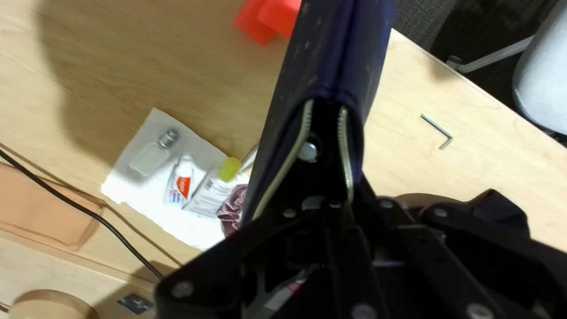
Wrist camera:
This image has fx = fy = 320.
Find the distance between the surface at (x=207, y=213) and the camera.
0.478 m
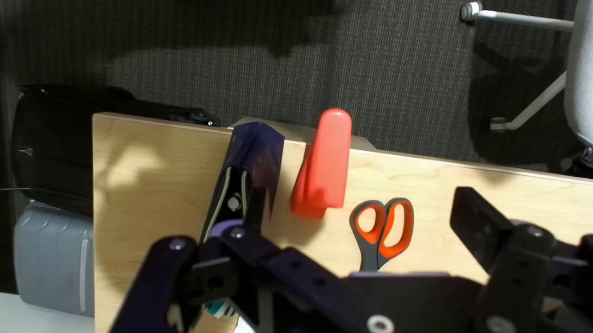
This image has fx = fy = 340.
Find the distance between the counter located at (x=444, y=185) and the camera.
0.397 m
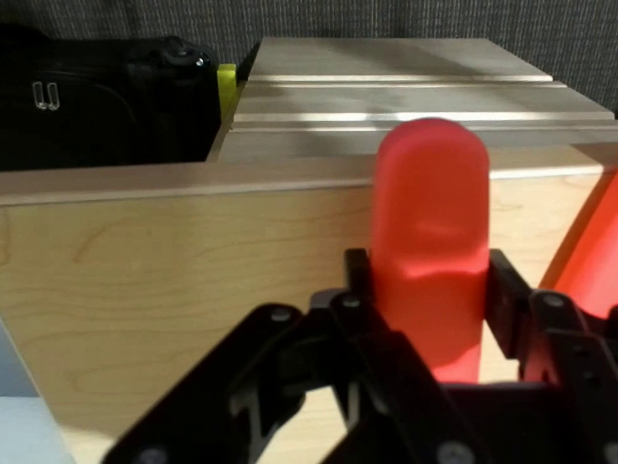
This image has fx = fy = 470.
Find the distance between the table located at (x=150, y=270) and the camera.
0.193 m
